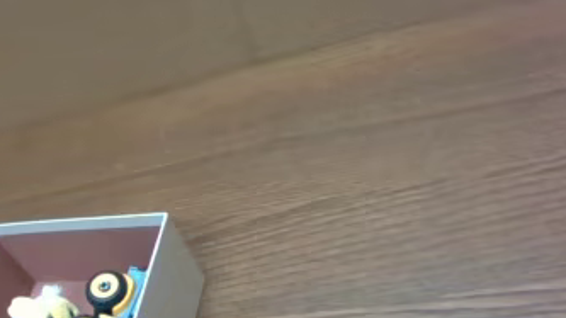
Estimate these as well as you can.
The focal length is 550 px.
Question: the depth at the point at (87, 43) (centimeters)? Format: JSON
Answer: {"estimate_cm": 68.0}

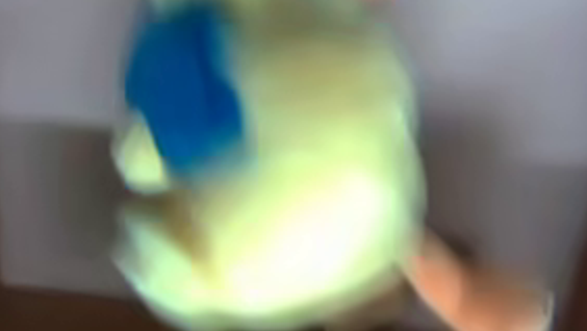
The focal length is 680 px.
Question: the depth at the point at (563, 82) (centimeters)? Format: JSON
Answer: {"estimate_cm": 19.8}

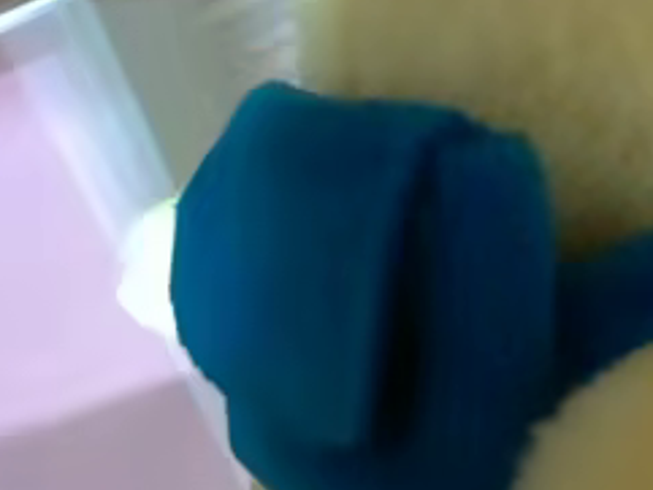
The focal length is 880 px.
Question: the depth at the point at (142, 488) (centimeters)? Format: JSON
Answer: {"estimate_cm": 36.4}

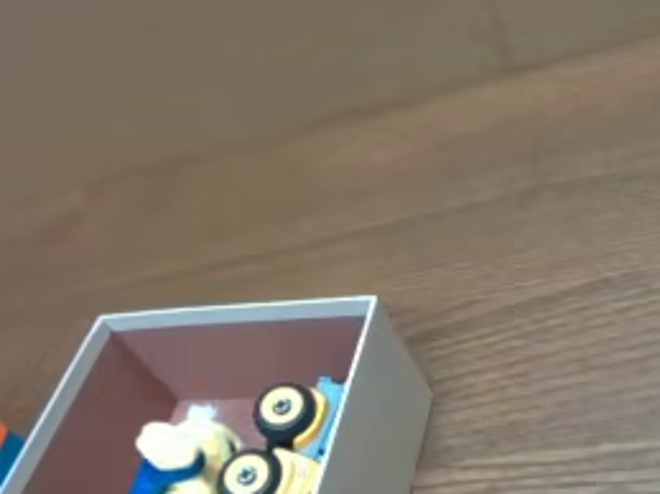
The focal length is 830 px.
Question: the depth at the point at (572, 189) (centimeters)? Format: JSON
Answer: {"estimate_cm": 56.5}

